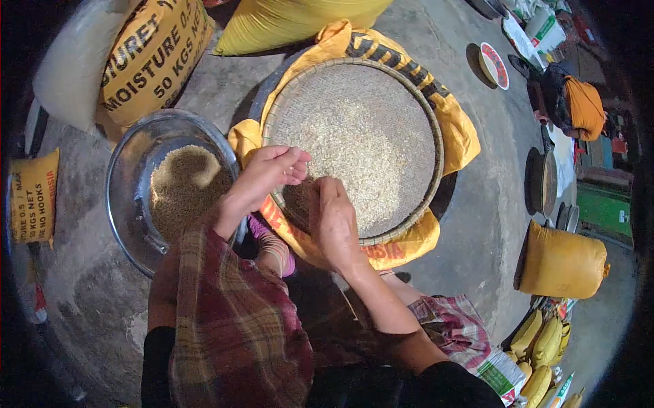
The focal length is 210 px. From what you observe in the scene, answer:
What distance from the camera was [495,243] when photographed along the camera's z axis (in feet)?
2.45

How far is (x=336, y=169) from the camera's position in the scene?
36.7 cm

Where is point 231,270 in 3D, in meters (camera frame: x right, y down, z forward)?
(-0.115, 0.074, 0.224)

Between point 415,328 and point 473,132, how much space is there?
45.9 cm

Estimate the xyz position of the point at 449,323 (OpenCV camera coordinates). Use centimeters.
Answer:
(25.2, 23.8, 33.1)

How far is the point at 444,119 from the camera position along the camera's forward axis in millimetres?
408

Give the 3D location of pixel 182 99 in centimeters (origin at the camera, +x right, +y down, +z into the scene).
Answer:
(-40.7, -30.6, 41.7)

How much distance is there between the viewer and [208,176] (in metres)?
0.43

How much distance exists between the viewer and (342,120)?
0.40 meters

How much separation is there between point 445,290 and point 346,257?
26.77 inches

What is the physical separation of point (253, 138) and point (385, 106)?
29.1cm

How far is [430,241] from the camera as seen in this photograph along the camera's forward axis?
1.371 ft

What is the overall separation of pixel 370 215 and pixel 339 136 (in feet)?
0.58

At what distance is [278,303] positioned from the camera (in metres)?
0.18

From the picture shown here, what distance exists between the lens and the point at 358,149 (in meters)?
0.40

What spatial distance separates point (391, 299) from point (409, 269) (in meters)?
0.38

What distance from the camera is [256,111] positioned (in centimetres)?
31.3

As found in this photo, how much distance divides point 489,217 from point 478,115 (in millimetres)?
434
